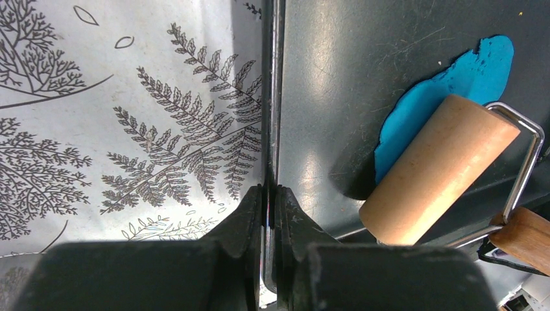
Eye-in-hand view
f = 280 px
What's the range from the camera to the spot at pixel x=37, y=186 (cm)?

11.1

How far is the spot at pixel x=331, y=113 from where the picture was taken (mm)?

148

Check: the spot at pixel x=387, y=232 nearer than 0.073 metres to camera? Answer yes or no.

No

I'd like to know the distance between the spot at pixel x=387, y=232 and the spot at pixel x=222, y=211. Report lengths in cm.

10.5

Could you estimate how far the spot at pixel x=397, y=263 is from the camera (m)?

0.032

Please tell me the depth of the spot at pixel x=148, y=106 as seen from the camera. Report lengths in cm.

11.0

